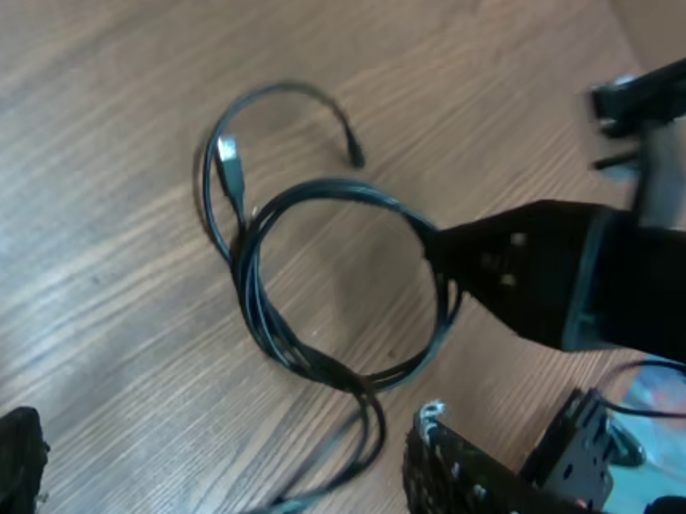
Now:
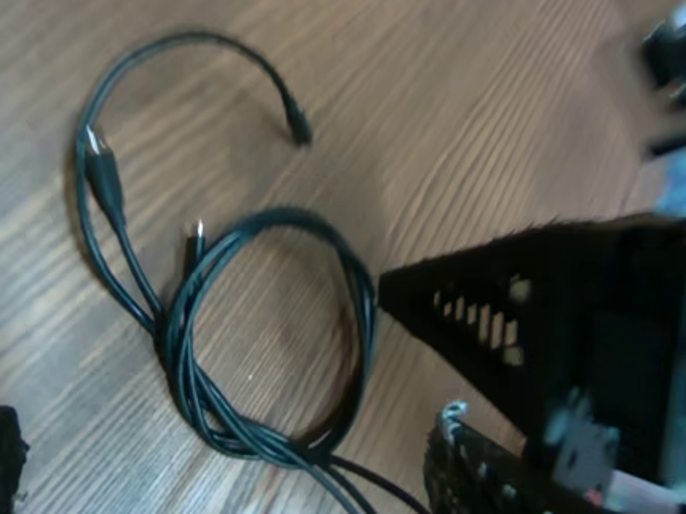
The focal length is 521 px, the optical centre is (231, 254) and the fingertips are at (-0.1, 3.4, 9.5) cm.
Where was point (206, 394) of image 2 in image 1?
[269, 314]
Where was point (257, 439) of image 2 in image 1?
[314, 361]
